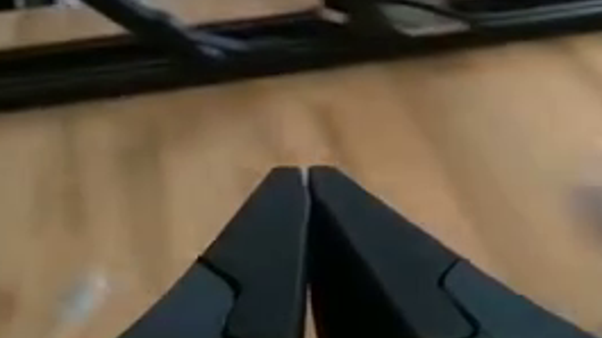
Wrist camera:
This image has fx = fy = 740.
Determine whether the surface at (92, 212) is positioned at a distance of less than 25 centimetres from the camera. No
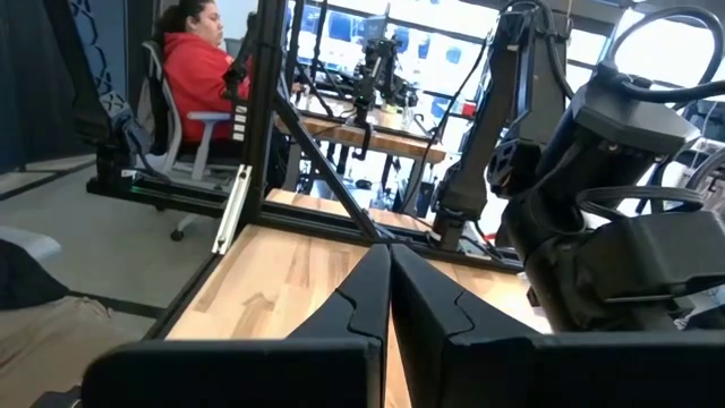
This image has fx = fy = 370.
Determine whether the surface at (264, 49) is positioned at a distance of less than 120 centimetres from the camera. Yes
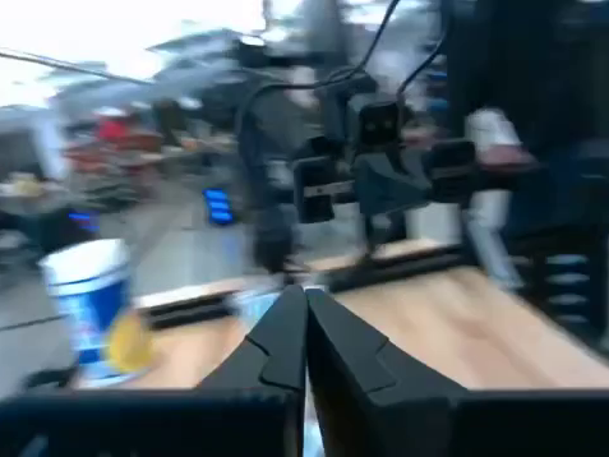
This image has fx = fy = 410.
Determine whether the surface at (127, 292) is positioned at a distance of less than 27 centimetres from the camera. No
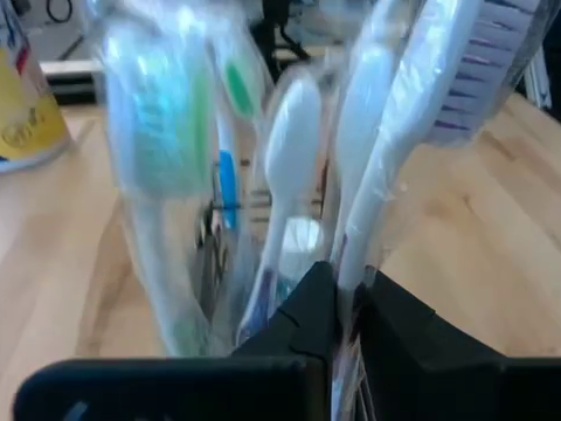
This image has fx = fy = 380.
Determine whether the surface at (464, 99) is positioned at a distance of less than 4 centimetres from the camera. No
